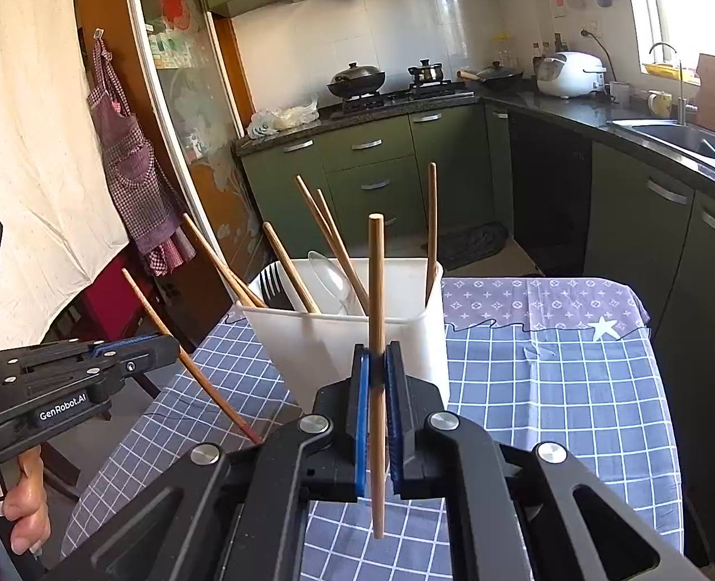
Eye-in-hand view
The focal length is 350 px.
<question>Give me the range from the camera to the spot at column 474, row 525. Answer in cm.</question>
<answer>Somewhere near 4.9 centimetres.</answer>
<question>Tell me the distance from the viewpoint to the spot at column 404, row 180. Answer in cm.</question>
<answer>Depth: 172.6 centimetres.</answer>
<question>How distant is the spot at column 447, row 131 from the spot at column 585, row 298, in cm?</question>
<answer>The distance is about 145.8 centimetres.</answer>
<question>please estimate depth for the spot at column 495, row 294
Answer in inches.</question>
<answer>I'd say 16.6 inches.</answer>
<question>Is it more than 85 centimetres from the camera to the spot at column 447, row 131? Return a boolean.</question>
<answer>true</answer>
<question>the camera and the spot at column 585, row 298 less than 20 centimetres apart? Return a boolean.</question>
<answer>false</answer>
